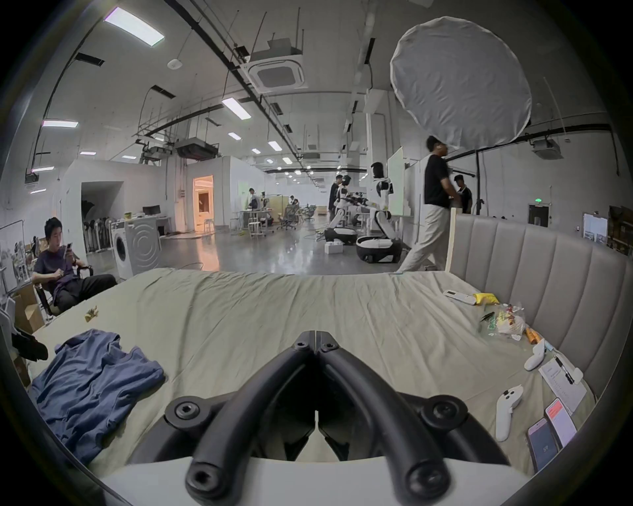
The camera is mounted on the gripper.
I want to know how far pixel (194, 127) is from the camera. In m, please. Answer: 5.025m.
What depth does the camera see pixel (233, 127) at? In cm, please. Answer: 588.5cm.
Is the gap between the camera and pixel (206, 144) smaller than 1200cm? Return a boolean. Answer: True
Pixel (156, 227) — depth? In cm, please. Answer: 205.4cm.
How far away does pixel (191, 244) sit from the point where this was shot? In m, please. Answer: 4.479m.
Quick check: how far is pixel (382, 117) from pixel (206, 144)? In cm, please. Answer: 632.4cm.
